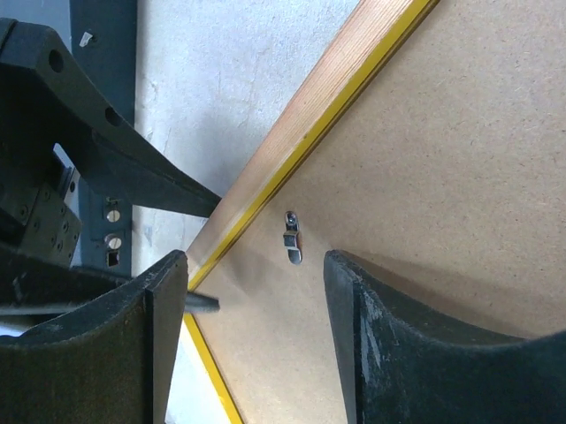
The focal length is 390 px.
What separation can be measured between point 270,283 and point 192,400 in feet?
0.547

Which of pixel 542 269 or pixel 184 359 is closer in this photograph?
pixel 542 269

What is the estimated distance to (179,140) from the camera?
0.792ft

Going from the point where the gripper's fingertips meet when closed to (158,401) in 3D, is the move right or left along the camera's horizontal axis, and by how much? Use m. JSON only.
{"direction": "left", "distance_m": 0.023}

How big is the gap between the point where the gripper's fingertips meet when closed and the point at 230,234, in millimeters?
45

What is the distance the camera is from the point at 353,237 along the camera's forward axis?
5.85 inches

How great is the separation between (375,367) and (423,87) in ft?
0.281

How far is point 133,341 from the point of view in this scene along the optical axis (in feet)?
0.268

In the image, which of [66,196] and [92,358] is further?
[66,196]

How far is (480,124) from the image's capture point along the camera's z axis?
0.113m

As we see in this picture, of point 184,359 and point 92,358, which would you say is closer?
point 92,358

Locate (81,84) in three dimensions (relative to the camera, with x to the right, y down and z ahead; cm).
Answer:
(-7.8, -5.0, 14.4)

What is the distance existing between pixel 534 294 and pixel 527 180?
0.104 ft

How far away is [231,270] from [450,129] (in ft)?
0.433

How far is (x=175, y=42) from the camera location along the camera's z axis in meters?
0.226

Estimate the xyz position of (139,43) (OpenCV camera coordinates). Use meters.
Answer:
(-0.099, -0.116, 0.259)

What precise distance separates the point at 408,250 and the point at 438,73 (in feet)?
0.188

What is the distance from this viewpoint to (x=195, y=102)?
0.221 metres

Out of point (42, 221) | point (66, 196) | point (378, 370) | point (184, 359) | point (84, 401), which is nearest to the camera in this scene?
point (84, 401)

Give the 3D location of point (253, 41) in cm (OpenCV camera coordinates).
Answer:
(-1.4, -8.0, 18.0)

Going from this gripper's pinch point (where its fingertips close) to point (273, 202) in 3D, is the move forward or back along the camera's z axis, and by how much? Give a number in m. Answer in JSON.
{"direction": "forward", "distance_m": 0.025}

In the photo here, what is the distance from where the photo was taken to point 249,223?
18.8 centimetres

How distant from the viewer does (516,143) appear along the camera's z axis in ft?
0.352

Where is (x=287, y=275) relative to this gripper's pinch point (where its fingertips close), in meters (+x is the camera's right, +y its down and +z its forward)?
(0.013, 0.011, 0.028)

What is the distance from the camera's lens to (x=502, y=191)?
112 millimetres

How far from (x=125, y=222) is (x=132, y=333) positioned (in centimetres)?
24.9

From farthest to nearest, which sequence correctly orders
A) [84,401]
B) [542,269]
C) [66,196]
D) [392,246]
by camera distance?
[66,196]
[392,246]
[542,269]
[84,401]
